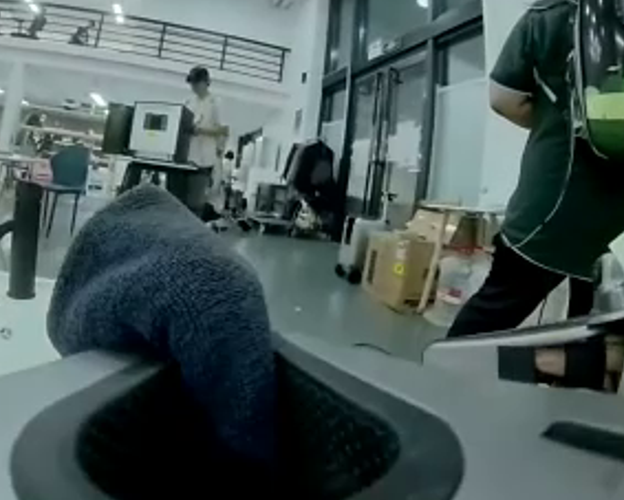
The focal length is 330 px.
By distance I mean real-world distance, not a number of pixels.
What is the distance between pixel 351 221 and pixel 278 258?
789mm

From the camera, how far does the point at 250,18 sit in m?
5.23

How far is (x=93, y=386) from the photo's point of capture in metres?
0.06

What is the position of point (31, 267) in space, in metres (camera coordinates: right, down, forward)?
(-0.405, 0.047, 0.394)

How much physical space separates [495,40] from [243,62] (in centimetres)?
445.5

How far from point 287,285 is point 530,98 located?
202.1cm

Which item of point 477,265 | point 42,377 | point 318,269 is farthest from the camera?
point 318,269

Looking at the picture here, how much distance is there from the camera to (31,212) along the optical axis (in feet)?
1.22

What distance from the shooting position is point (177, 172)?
247.9 cm

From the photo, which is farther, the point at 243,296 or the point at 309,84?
the point at 309,84

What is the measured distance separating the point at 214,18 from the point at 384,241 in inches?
204.04

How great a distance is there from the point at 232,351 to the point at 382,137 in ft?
14.75

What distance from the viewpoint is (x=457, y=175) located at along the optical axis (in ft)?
10.99

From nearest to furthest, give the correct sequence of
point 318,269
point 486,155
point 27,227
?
point 27,227 → point 486,155 → point 318,269

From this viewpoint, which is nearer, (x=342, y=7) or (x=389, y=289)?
(x=389, y=289)

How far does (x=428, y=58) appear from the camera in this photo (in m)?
3.51

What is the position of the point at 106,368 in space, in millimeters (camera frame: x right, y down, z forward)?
(-47, 31, 72)

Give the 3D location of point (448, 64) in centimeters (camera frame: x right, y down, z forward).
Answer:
(163.2, -197.0, 341.4)

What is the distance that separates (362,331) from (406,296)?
2.073 ft

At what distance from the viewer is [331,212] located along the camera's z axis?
4862mm

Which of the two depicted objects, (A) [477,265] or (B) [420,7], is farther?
(B) [420,7]

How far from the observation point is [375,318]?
7.263 ft

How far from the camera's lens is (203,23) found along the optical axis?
191.77 inches
